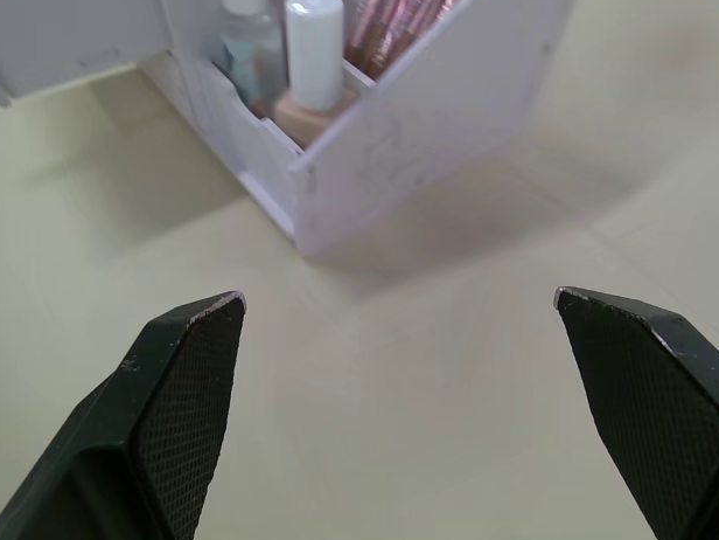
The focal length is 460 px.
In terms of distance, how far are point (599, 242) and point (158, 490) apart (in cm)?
28.3

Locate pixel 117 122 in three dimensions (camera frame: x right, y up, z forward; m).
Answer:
(-0.170, 0.104, 0.319)

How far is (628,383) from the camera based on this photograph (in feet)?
0.249

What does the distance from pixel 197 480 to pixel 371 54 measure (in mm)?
269

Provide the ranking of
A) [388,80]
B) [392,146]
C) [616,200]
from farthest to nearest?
[616,200], [392,146], [388,80]

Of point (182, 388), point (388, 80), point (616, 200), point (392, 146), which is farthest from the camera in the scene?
point (616, 200)

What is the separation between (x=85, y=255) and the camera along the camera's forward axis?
254 mm

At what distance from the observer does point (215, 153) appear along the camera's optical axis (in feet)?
1.007

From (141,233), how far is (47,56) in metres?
0.097

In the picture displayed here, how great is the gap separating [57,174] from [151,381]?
0.947ft

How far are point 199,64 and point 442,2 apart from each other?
0.478 ft

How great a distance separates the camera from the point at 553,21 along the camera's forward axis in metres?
0.250

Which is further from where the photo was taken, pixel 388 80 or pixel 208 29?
pixel 208 29

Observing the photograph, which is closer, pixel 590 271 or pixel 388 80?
pixel 388 80

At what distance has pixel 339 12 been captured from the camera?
0.184m

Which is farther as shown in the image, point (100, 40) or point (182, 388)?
point (100, 40)

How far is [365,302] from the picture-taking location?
248 mm

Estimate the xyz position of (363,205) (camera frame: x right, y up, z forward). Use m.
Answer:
(0.002, 0.037, 0.261)

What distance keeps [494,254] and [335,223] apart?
0.313 ft

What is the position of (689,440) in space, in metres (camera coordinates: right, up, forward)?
(0.045, -0.023, 0.062)

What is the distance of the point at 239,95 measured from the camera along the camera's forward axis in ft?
0.840

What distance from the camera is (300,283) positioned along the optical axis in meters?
0.252

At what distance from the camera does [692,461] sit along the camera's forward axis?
0.062 m
